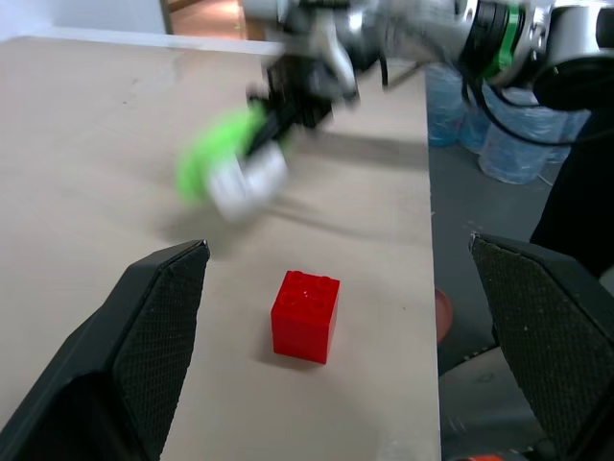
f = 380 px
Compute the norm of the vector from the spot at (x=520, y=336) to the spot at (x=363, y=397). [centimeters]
13.5 centimeters.

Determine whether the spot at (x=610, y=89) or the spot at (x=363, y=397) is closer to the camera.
The spot at (x=363, y=397).

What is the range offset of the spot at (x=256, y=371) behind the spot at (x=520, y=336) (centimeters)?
12.7 centimeters.

